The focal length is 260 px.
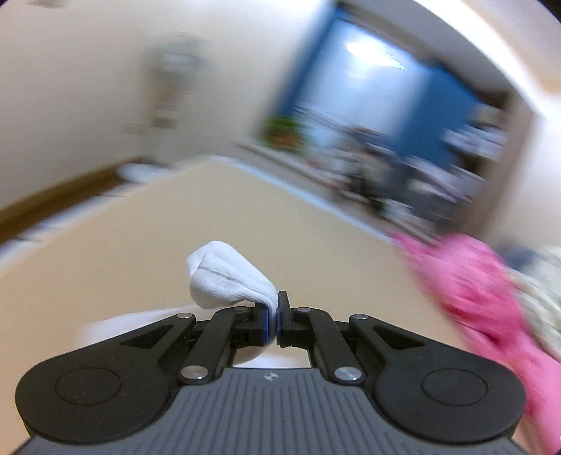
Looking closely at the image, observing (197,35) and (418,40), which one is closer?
(197,35)

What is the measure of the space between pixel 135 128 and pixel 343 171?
1536mm

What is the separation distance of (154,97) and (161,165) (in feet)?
1.75

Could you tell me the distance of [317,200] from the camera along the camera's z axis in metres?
1.39

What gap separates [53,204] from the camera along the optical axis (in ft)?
3.49

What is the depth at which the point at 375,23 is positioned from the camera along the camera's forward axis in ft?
5.59

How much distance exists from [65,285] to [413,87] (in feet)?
9.21

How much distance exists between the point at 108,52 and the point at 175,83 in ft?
1.70

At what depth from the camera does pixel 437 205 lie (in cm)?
179.2

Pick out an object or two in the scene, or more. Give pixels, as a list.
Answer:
- shirt [228,280]

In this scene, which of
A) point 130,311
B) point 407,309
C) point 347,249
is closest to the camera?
point 130,311

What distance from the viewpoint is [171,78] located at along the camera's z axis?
1348 millimetres

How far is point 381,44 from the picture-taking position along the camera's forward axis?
1.85 meters

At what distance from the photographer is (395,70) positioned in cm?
194.7

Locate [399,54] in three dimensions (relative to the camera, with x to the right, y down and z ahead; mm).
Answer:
(1201, -1727, 1857)

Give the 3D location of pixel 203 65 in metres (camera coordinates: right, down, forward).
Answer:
(-0.434, -1.028, 1.317)

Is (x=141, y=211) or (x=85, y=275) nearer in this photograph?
(x=85, y=275)

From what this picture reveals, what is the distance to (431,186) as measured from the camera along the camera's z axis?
174.9 cm
